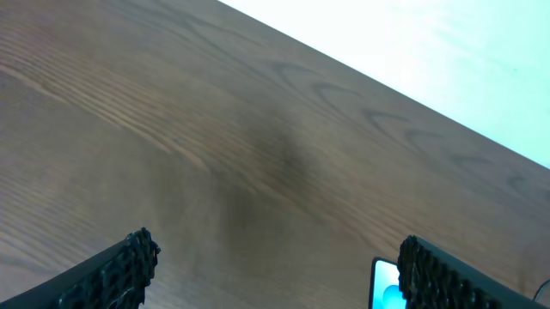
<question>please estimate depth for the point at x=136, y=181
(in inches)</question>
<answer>14.4</answer>
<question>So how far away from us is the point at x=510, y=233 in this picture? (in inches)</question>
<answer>19.7</answer>
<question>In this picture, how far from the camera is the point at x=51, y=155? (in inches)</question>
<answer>13.8</answer>
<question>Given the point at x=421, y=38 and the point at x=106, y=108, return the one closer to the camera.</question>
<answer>point at x=106, y=108</answer>
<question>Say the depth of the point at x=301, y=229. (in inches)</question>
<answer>15.6</answer>
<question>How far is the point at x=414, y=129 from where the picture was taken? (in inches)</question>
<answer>22.0</answer>
